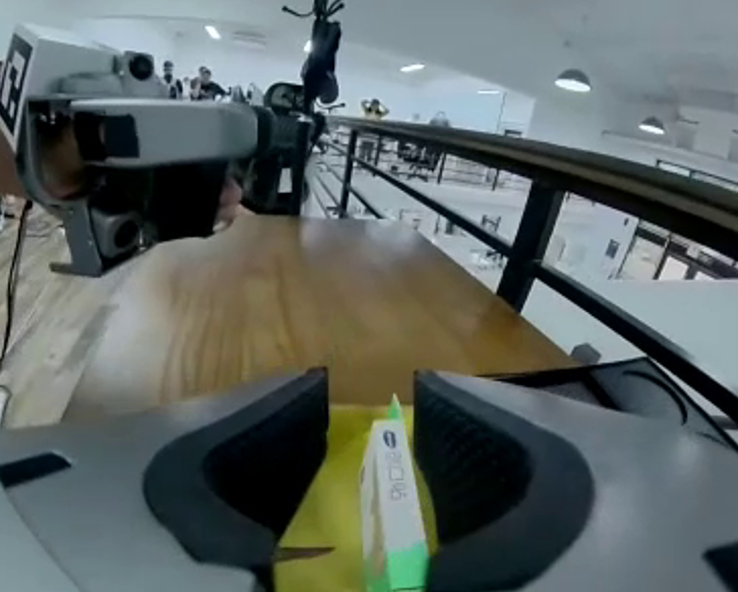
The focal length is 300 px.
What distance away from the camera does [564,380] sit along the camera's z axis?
277 mm

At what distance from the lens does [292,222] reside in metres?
0.707

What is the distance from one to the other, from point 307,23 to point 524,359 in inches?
224.54

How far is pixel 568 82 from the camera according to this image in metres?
3.793

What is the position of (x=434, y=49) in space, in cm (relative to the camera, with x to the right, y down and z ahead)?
(123.1, -431.8, 427.7)

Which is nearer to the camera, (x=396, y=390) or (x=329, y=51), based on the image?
(x=396, y=390)

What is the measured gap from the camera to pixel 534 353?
413 mm

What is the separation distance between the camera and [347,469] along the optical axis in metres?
0.238

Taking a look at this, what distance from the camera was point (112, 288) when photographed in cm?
36.9

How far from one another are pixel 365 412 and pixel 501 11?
21.496ft

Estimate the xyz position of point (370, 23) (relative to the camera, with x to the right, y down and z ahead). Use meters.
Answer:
(0.034, -4.487, 3.831)

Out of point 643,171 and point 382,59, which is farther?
point 382,59

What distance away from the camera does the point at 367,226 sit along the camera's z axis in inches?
30.49

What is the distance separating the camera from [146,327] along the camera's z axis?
1.088ft

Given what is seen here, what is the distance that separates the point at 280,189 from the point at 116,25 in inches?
253.21

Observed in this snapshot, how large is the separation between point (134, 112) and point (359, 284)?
430 mm

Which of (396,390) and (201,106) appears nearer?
(201,106)
